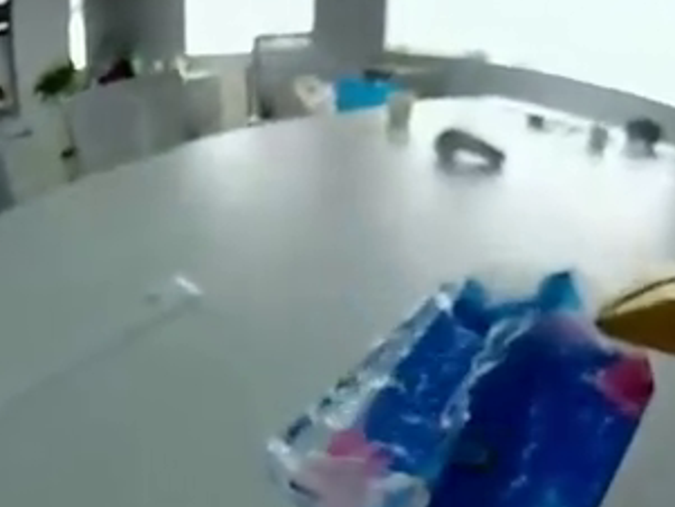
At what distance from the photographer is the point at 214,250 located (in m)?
0.49

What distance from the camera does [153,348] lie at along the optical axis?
1.134 ft

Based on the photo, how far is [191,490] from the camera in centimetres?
22.9

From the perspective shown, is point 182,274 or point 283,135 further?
point 283,135

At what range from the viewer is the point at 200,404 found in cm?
28.9

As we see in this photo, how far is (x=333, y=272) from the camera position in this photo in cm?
44.3

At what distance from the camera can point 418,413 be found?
0.15 metres

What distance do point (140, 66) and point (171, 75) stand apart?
6.329 ft

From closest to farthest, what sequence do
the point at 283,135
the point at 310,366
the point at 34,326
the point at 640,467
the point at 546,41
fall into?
the point at 640,467 < the point at 310,366 < the point at 34,326 < the point at 283,135 < the point at 546,41

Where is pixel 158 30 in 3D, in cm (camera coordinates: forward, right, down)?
(403.1, -175.9, -221.4)

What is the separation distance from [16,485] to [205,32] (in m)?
4.14

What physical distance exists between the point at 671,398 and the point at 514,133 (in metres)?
0.93

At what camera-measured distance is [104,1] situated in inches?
179.48

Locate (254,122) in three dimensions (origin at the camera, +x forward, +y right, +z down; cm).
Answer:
(172.6, -31.5, -49.7)

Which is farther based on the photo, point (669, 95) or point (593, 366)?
point (669, 95)

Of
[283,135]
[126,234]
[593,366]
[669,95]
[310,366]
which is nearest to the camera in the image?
[593,366]

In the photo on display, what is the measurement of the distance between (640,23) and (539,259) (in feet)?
6.17

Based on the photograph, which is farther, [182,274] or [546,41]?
[546,41]

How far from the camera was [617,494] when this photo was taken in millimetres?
207

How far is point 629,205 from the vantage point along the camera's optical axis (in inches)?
26.22

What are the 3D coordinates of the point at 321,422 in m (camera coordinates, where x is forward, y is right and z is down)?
(0.159, -0.006, 0.059)

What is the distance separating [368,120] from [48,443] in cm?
102.5

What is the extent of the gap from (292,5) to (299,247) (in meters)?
3.02
